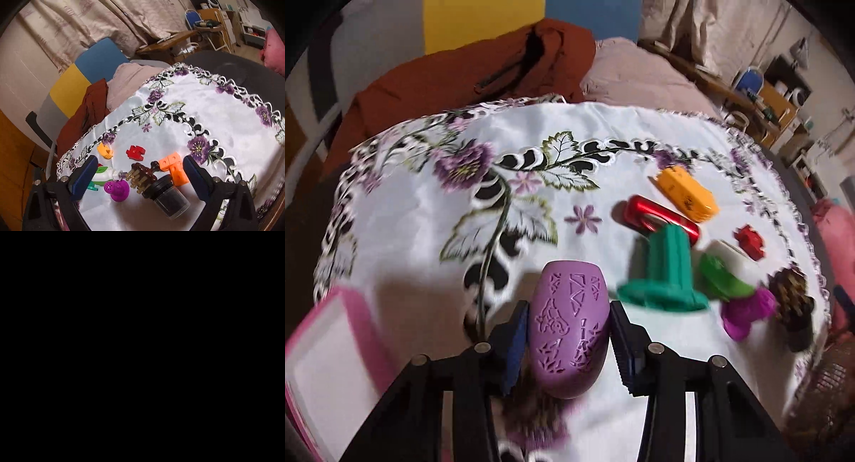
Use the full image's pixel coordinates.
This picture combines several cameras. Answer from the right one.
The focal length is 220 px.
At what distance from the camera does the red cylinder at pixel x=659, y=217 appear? around 16.6 centimeters
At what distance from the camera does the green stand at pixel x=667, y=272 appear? around 13.2 centimeters
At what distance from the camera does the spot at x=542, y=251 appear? around 15.6 centimeters
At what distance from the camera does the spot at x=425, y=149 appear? around 18.6 centimeters
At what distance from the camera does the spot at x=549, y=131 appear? around 21.7 centimeters
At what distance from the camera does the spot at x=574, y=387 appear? around 8.9 centimeters
